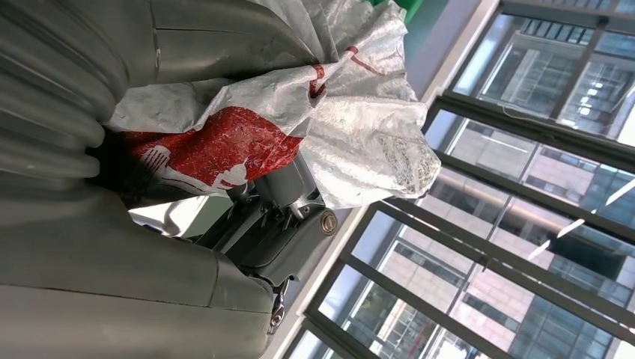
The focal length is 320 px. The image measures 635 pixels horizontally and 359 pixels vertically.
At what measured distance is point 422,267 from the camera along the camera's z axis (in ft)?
8.897

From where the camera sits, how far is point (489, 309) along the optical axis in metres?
2.422

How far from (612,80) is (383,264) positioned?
2.356m

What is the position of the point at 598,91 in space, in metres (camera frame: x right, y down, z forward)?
(2.249, -0.735, 2.552)

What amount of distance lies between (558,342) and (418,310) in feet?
3.058

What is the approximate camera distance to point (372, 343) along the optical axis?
8.749 feet

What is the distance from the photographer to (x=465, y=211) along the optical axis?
272.5 cm

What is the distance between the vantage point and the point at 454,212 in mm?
2760

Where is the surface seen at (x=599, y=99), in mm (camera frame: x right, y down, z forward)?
(2239, -670, 2533)

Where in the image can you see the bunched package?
(299,96)

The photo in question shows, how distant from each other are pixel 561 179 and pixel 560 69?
98.0cm

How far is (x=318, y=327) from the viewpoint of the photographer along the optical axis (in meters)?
2.721

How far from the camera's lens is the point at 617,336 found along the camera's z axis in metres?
2.088

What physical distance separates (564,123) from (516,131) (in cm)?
33.7

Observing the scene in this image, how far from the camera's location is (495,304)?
241.6cm
